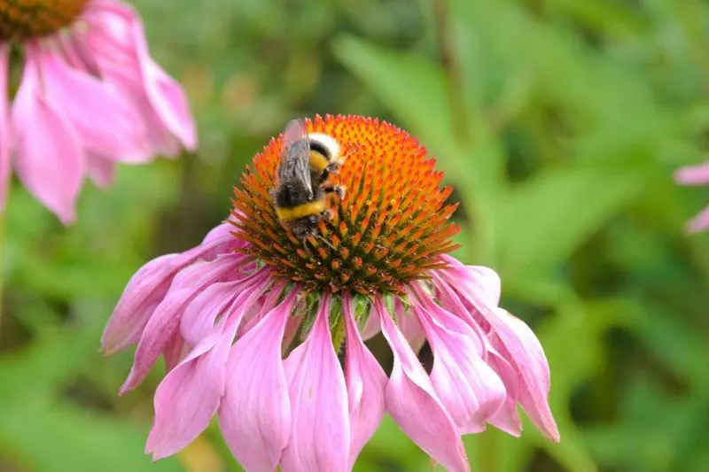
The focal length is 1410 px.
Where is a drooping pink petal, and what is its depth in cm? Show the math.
Position in the image: (45, 145)
Edges: (26, 48), (66, 223)
Span in pixels = sqrt((66 - 26)**2 + (223 - 48)**2) = 180 px
Physical span ~ 3.2 cm
Depth = focal length * physical span / span in pixels = 1410 * 3.2 / 180 = 25.1 cm
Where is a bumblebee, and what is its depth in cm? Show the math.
Position in the image: (305, 179)
Edges: (299, 237), (304, 123)
Span in pixels = sqrt((304 - 299)**2 + (237 - 123)**2) = 114 px
Physical span ~ 1.6 cm
Depth = focal length * physical span / span in pixels = 1410 * 1.6 / 114 = 19.8 cm
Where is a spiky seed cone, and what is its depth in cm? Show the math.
Position in the image: (362, 220)
Edges: (235, 225), (456, 204)
Span in pixels = sqrt((456 - 235)**2 + (225 - 204)**2) = 222 px
Physical span ~ 3.3 cm
Depth = focal length * physical span / span in pixels = 1410 * 3.3 / 222 = 21.0 cm
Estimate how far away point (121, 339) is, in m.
0.207
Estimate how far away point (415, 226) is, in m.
0.211
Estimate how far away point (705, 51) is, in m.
0.352
